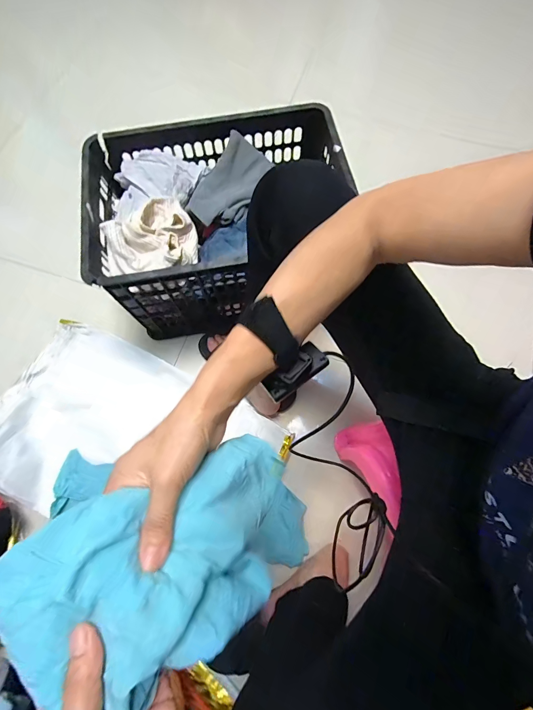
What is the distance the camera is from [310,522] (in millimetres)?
630

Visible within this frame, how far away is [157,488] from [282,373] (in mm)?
143

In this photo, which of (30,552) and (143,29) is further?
(143,29)

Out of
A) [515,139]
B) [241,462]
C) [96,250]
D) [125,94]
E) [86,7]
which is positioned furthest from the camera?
[125,94]

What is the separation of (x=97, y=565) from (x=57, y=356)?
65.6 cm

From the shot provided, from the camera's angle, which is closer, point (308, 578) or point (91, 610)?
point (91, 610)

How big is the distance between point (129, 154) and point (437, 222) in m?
0.69

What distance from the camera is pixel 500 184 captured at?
18.7cm

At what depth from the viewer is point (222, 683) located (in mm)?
554

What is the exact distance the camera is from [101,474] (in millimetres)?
676

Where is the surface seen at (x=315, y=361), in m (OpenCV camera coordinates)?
(0.050, 0.007, 0.324)

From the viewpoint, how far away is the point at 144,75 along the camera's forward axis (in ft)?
5.84

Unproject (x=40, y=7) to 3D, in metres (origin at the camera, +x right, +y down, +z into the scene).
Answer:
(-1.076, -1.655, 1.543)

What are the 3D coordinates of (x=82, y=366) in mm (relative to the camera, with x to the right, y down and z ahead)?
(-418, 27, 735)

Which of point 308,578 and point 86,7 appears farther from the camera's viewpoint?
point 86,7

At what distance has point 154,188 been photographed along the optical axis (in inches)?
25.71

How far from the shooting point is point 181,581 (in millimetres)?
217

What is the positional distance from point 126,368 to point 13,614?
58.2 cm

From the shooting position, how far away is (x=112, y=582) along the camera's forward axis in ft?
0.68

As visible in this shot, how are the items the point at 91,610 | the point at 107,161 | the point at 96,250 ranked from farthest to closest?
the point at 107,161
the point at 96,250
the point at 91,610

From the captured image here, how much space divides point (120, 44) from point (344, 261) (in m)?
2.21

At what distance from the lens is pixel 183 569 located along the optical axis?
0.22m

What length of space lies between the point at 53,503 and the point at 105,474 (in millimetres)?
107
